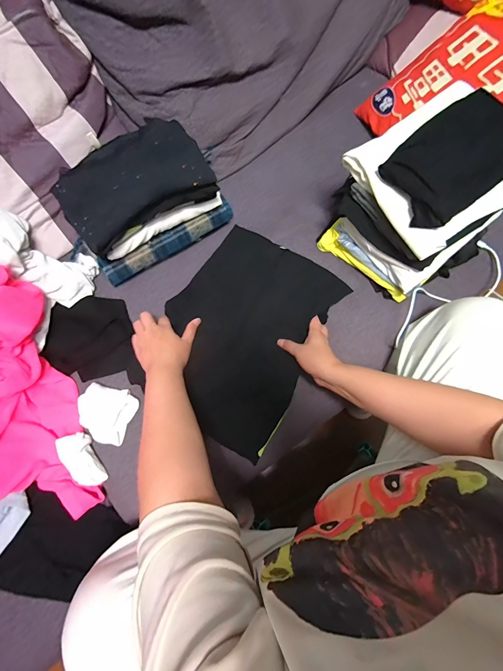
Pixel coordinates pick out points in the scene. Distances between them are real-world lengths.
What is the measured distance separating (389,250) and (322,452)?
1.981ft

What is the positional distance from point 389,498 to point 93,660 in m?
0.39

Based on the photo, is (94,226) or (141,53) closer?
(94,226)

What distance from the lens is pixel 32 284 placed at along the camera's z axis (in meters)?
0.55

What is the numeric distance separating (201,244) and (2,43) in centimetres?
47.2

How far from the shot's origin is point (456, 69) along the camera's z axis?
0.63m

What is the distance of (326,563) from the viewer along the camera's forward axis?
10.09 inches

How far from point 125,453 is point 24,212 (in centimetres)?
51.2

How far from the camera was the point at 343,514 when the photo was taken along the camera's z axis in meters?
0.36

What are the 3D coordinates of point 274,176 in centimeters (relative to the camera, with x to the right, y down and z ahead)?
(6.0, -41.3, 78.5)

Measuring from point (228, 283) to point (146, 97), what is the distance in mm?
427

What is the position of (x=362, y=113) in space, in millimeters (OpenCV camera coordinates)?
(283, -566, 768)

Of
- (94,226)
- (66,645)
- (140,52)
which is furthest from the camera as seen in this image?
(140,52)

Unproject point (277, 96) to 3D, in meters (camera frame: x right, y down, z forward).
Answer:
(0.063, -0.579, 0.733)

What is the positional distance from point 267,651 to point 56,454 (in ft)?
1.71

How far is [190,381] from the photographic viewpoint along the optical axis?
54.5cm

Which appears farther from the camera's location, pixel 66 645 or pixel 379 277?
pixel 379 277

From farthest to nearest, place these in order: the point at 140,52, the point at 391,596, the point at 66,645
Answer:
the point at 140,52
the point at 66,645
the point at 391,596

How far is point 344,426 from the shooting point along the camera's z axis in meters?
0.91

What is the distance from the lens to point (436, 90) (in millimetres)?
650

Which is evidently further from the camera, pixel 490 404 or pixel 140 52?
pixel 140 52

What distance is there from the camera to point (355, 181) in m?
0.55

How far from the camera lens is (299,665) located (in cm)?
18.3
